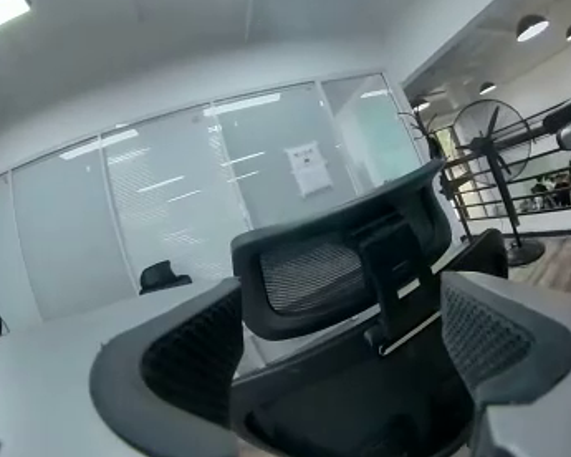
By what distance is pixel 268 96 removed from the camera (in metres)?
2.080

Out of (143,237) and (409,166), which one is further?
(409,166)

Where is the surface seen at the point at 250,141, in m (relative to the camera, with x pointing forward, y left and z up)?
(2.077, 0.317, 0.721)

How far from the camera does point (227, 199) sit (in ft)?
6.800

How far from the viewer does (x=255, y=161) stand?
6.860 ft

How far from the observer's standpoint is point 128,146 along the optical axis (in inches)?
76.26

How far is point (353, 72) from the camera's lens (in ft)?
7.091

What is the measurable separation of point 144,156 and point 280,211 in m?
1.202

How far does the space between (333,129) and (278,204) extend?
86.7 cm

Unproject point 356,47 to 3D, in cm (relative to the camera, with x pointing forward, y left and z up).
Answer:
(217.1, -70.3, 197.3)

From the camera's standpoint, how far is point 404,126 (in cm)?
229.8

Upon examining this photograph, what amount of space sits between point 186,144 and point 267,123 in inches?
27.83

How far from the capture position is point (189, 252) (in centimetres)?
203.6

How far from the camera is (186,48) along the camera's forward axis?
1952 mm

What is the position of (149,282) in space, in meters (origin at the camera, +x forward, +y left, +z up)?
(1.867, 0.987, -0.418)

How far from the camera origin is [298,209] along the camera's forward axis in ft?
7.094

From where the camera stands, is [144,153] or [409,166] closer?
[144,153]

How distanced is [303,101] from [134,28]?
1837 mm

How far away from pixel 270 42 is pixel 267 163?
125.5cm

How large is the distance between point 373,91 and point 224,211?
1914 millimetres

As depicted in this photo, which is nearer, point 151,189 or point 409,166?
point 151,189
